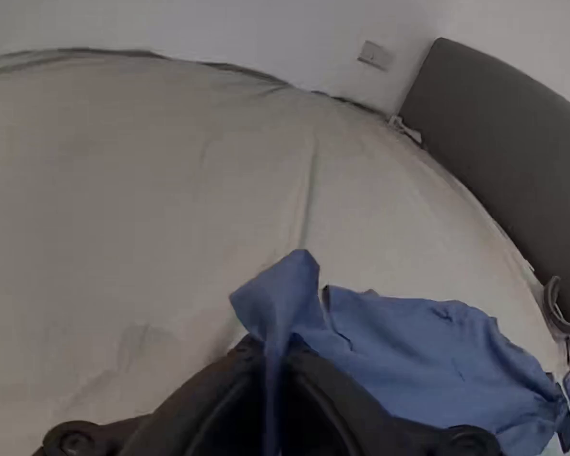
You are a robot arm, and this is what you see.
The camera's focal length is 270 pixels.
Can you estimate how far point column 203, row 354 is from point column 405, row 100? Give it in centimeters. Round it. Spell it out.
one hundred thirty-nine centimetres
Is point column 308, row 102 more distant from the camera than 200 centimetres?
nope
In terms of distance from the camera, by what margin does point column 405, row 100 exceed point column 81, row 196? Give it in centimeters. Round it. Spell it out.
eighty-nine centimetres
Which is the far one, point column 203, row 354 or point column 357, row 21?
point column 357, row 21
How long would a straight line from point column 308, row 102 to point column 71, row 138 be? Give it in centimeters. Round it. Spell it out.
seventy-seven centimetres
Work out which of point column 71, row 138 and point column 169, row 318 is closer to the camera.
point column 169, row 318
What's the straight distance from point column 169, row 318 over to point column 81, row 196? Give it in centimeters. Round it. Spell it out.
twenty-one centimetres
